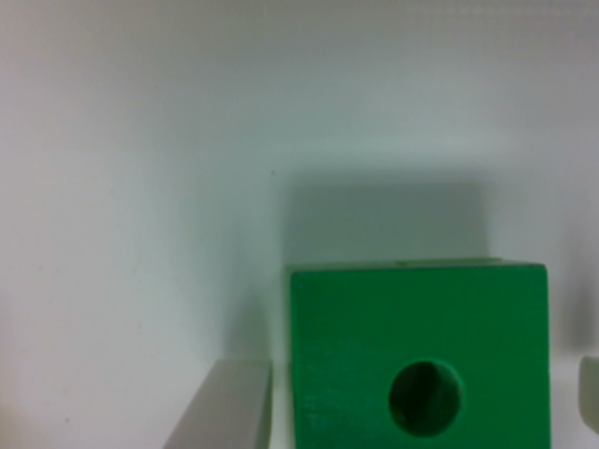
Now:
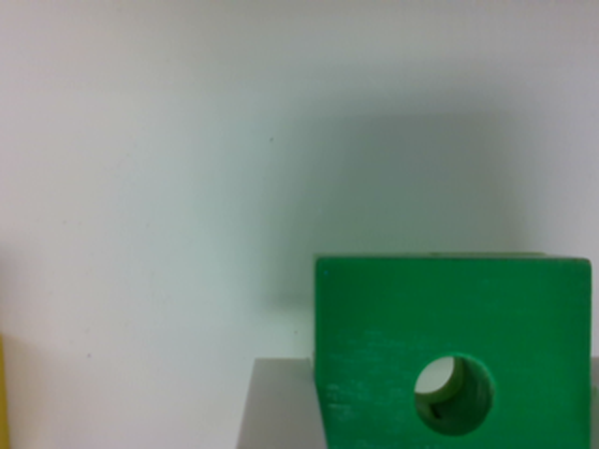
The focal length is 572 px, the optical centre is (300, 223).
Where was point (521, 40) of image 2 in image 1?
[542, 69]
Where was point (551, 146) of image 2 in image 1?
[576, 182]
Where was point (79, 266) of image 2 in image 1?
[66, 318]
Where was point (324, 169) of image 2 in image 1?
[333, 209]
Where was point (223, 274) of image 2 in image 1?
[224, 324]
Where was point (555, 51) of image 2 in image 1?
[578, 80]
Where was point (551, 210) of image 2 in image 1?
[577, 250]
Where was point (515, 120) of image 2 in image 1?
[537, 154]
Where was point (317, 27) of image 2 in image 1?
[324, 57]
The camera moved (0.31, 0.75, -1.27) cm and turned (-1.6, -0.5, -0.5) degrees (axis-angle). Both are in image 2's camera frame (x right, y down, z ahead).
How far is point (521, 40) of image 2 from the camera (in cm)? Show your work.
Match in image 1: (542, 69)
Lens distortion: small
With the camera's turn undone = (542, 69) rotated by (1.6, 0.5, 0.5) degrees = (551, 53)
Parallax in x = 551 − 521 = 30 px
Pixels from centre = 551 − 300 = 251 px
Depth = (focal length × move right − pixels from centre × move ahead) ÷ parallax = (572 × 0.31 − 251 × (-1.27)) ÷ 30 = (177.32 − (-318.77)) ÷ 30 = 496.09 ÷ 30 = 16.5 cm
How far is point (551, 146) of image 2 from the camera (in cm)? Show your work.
Match in image 1: (576, 182)
Lens distortion: small
With the camera's turn undone = (576, 182) rotated by (1.6, 0.5, 0.5) degrees = (583, 168)
Parallax in x = 583 − 551 = 32 px
Pixels from centre = 583 − 300 = 283 px
Depth = (focal length × move right − pixels from centre × move ahead) ÷ parallax = (572 × 0.31 − 283 × (-1.27)) ÷ 32 = (177.32 − (-359.41)) ÷ 32 = 536.73 ÷ 32 = 16.8 cm
